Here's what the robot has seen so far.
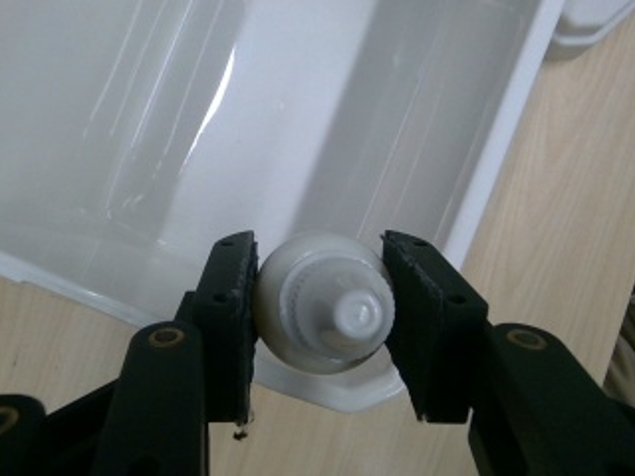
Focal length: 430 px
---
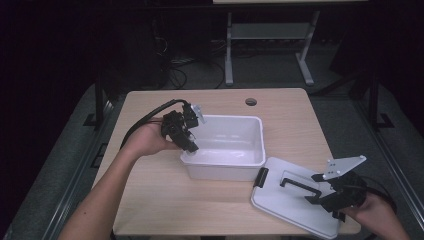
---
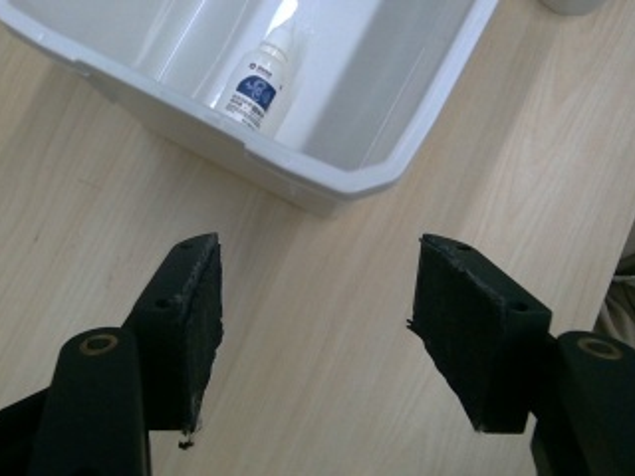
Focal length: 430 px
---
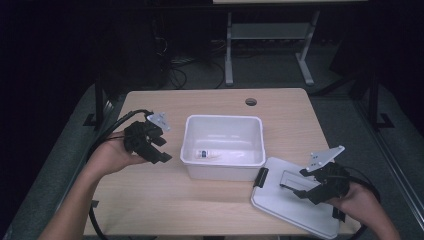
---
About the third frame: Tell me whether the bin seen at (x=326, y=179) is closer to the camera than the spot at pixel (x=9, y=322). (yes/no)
Yes.

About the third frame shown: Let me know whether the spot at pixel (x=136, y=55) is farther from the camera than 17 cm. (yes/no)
Yes.

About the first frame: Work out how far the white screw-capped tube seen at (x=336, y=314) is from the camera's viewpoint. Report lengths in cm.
About 7.9 cm.

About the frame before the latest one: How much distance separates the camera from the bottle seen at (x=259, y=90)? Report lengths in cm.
About 25.3 cm.

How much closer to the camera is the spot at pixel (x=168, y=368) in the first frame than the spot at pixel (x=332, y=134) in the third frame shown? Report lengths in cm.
22.2 cm.

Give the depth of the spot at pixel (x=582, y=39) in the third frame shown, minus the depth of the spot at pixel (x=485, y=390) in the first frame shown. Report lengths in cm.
22.2 cm.

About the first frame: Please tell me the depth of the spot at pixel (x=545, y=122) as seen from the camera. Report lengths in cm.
About 27.1 cm.

